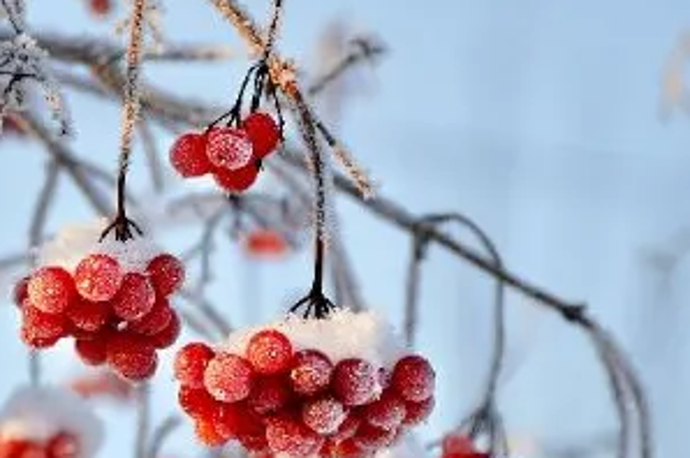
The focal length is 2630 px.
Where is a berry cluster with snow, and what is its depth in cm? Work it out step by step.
Pixel: (306, 387)
Edges: (179, 389), (434, 385)
Span in pixels = sqrt((434 - 179)^2 + (389 - 385)^2) = 255 px
Real span: about 5.2 cm
Depth = focal length * real span / span in pixels = 2630 * 5.2 / 255 = 53.6 cm
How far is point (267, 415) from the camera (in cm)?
53.1
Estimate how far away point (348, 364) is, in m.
0.529
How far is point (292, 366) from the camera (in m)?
0.528
